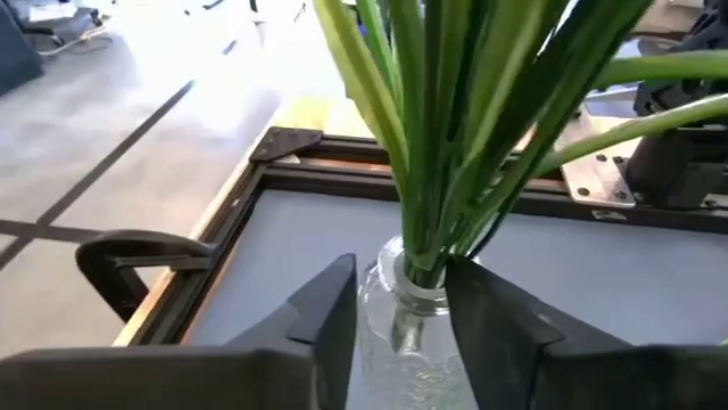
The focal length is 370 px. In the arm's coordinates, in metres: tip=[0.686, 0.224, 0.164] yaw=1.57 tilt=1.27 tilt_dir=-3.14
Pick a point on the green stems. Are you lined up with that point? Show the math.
Green stems: at (455, 125)
Going straight down, the gripper lands at: (401, 273)
Offset right in the image ≈ 0.010 m
Offset up in the image ≈ -0.004 m
Image right, in the arm's axes = (cos(yaw), sin(yaw)) = (cos(1.57), sin(1.57)) = (0.001, 1.000)
Image up, in the arm's axes = (-sin(yaw), cos(yaw)) = (-1.000, 0.001)
Move = offset right × image right + offset up × image up = 0.010 × (0.001, 1.000) + (-0.004) × (-1.000, 0.001) = (0.004, 0.010) m
Target = tip + move = (0.686, 0.224) + (0.004, 0.010) = (0.690, 0.234) m
Distance to move = √(0.004² + 0.010²) = 0.011 m
Lined up (within 0.02 m)? 0.011 < 0.02, so yes
